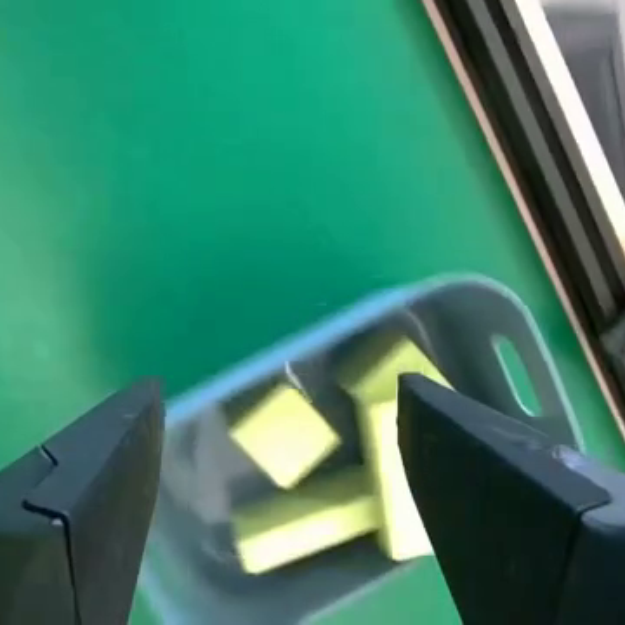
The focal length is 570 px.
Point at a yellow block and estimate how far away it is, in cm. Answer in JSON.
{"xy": [318, 514], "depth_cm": 22.3}
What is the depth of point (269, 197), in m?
0.236
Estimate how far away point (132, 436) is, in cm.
8.2
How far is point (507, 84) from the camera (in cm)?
23.7
